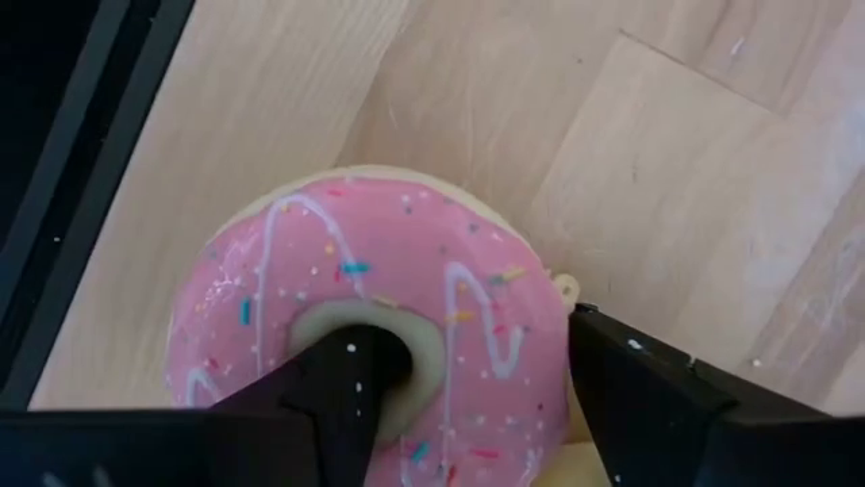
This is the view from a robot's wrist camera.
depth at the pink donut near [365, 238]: 8.0 centimetres.
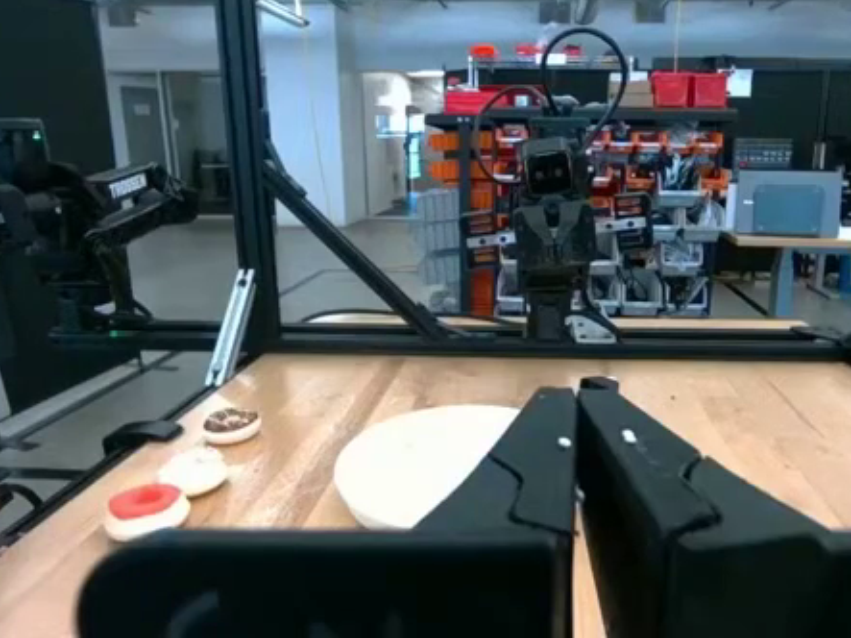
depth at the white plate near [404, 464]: 48.3 centimetres.
